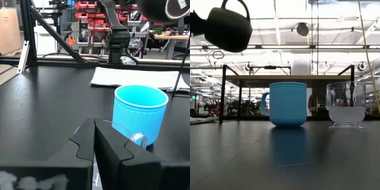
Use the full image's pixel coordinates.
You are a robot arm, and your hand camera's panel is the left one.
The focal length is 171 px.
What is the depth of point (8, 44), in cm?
374.6
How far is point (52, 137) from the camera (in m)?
0.335
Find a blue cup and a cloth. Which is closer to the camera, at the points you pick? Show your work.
Blue cup: pixel (140, 114), depth ~ 26.1 cm
Cloth: pixel (139, 78), depth ~ 58.0 cm
Comparison: 26.1 < 58.0
Closer: blue cup
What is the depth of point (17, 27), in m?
3.870
